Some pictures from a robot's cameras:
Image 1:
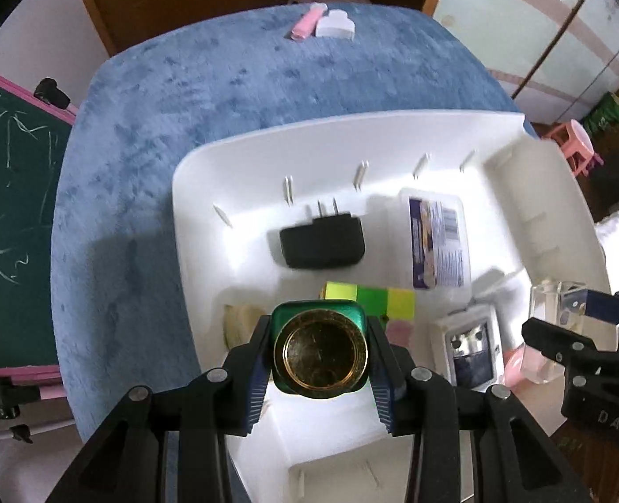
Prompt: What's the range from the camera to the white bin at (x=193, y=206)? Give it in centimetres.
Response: 14.5 cm.

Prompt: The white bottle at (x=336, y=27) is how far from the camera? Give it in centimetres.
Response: 27.7 cm.

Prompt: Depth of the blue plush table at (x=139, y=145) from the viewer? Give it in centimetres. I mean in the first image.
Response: 23.1 cm.

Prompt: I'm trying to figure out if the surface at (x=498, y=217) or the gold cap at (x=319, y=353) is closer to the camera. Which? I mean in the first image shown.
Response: The gold cap at (x=319, y=353).

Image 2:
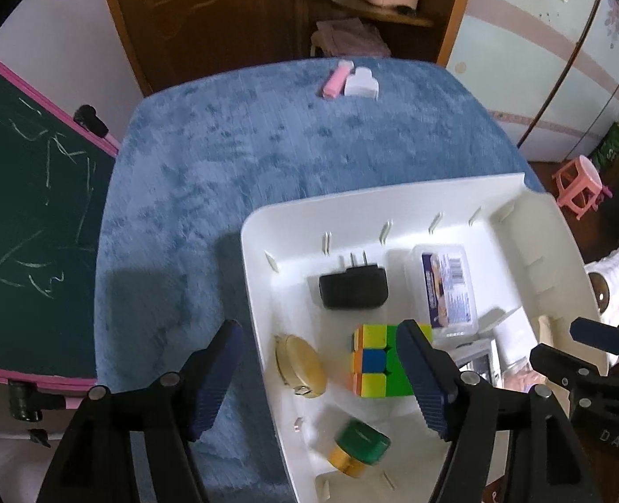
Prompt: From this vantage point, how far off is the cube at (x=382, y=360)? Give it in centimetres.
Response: 17.0 cm.

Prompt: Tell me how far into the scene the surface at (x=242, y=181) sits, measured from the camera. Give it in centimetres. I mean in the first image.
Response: 17.2 cm.

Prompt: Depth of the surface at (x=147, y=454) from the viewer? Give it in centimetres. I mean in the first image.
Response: 4.4 cm.

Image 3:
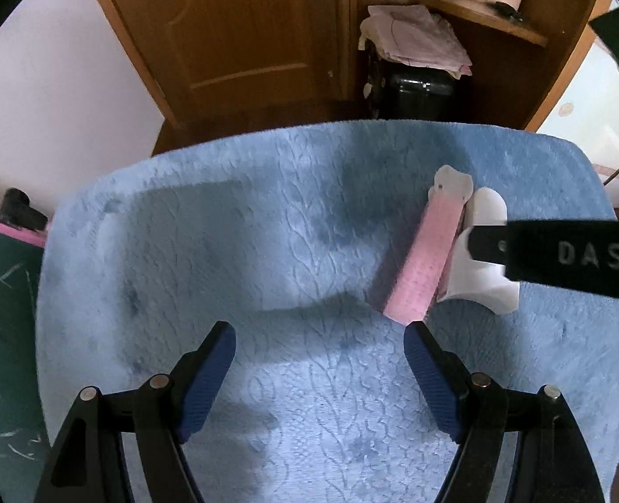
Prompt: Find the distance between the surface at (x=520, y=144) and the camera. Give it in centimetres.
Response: 18.6 cm.

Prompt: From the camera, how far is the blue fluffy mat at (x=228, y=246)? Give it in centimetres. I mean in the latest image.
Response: 17.3 cm.

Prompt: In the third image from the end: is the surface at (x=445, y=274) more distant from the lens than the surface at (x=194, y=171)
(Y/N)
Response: Y.

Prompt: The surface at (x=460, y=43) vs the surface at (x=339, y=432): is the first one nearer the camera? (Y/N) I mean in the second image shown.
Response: N.

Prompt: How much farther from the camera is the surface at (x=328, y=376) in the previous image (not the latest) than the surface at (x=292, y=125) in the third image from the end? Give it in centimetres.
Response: 7.4 cm.

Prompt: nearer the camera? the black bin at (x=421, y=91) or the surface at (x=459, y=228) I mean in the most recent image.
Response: The surface at (x=459, y=228).

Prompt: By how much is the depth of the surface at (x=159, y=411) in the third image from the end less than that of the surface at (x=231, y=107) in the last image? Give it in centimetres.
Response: 101.2 cm.

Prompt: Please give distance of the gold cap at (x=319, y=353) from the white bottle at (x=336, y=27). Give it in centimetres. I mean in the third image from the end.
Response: 39.1 cm.

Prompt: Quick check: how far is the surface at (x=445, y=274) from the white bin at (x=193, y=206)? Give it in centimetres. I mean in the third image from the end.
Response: 16.8 cm.

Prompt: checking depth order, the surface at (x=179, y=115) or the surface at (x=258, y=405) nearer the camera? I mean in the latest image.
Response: The surface at (x=258, y=405).

